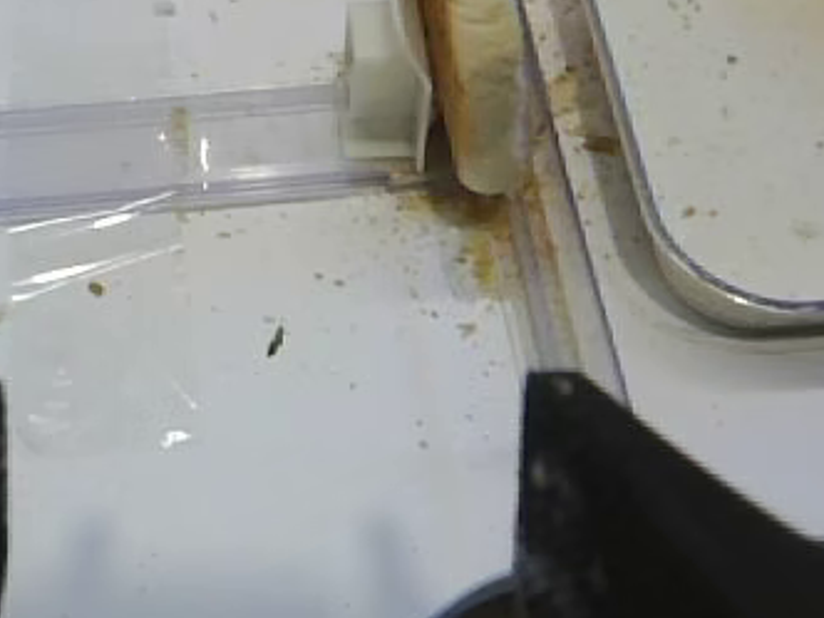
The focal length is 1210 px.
From fingertips to the pale bun at (467, 1), what's the distance? Roughly is fine. Tell me briefly.
Distance from the claw tips to the pale bun at (467, 1) is estimated at 0.19 m.
